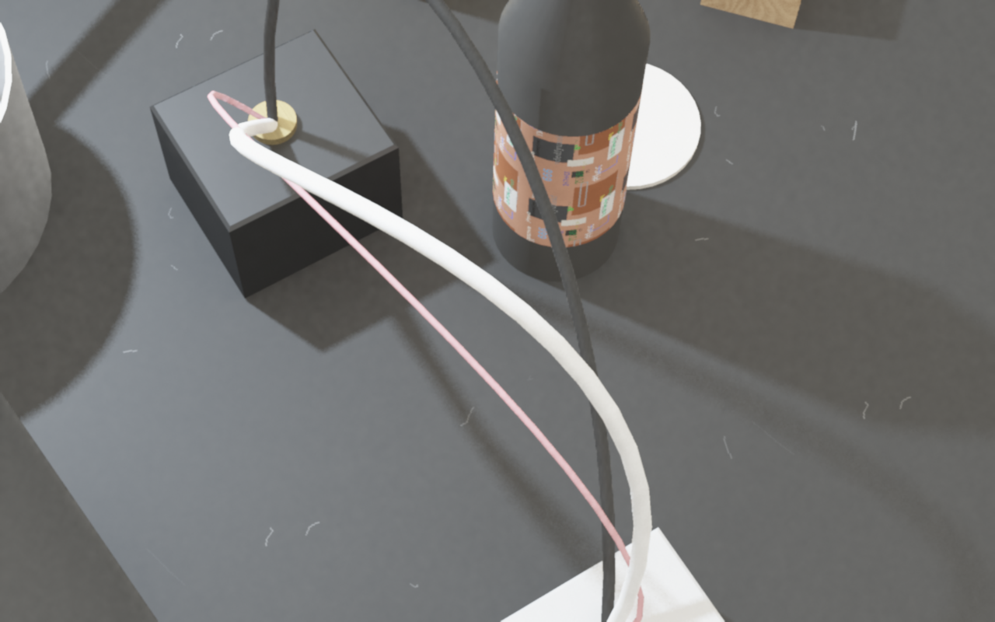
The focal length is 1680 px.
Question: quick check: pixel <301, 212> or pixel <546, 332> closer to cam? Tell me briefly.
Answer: Pixel <546, 332>.

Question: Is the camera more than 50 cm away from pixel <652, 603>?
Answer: Yep

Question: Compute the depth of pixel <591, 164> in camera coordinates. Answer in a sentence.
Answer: It's roughly 87.4 cm from the lens.

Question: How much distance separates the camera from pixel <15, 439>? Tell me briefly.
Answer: About 34.0 cm.

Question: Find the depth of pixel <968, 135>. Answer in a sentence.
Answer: It's roughly 103.5 cm from the lens.

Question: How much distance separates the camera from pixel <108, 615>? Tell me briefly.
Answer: Maybe 33.4 cm.

